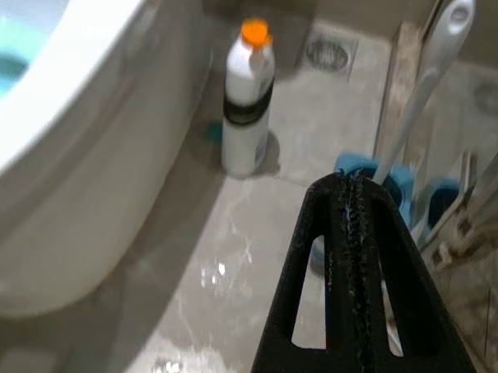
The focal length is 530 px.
What would you say the width of the white bottle is? Give it in meters. Around 0.060 m, I'd say.
Range to the white bottle? Give it in meters. It's about 0.628 m away.
